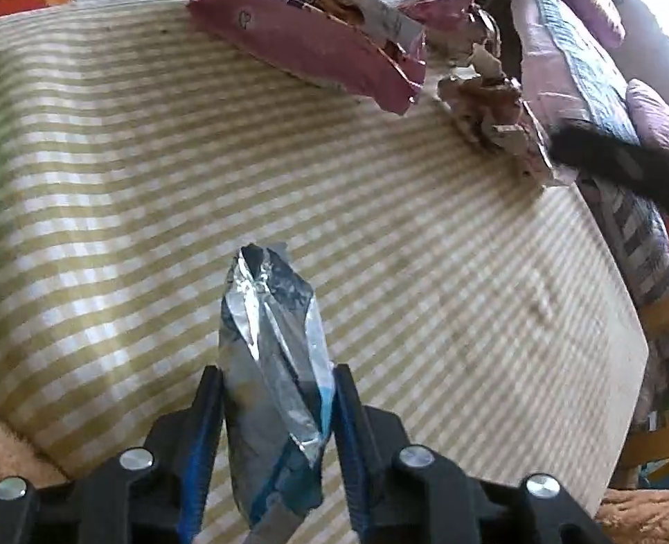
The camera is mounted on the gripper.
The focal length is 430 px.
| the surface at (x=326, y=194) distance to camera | 22 cm. |
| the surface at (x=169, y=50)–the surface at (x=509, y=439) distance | 30 cm. |
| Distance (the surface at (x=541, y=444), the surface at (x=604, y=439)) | 11 cm. |
